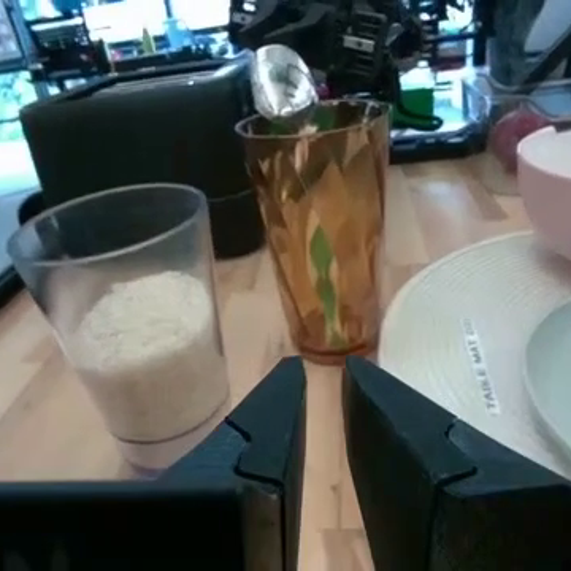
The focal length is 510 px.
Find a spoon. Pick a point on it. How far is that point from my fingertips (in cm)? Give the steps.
Where the fingertips would meet: pixel (322, 379), depth ≈ 11.0 cm
Spoon: pixel (281, 83), depth ≈ 32.5 cm
Forward = object depth − fingertip depth = 32.5 − 11.0 = 21.5 cm
Right of the fingertips ≈ -0.6 cm
Down from the fingertips ≈ -15.0 cm
Distance = √(forward² + right² + down²) = √(21.5² + (-0.6)² + (-15.0)²) = 26.2 cm
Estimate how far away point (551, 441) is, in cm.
26.3
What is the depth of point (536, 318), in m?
0.359
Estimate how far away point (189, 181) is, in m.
0.487
